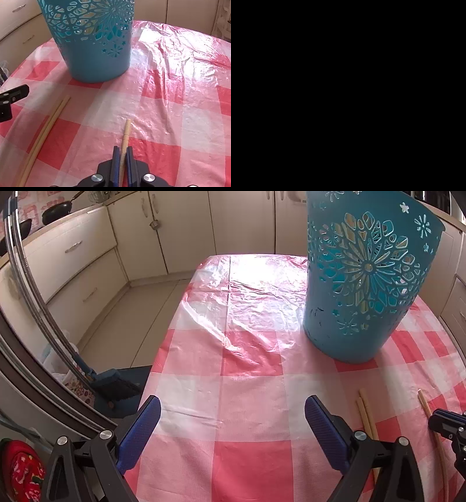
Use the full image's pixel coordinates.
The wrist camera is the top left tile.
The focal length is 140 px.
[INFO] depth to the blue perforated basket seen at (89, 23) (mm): 127
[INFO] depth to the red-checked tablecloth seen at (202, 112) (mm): 143
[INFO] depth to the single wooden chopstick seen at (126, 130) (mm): 140
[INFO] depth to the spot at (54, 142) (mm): 137
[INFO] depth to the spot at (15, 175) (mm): 109
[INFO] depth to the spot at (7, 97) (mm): 127
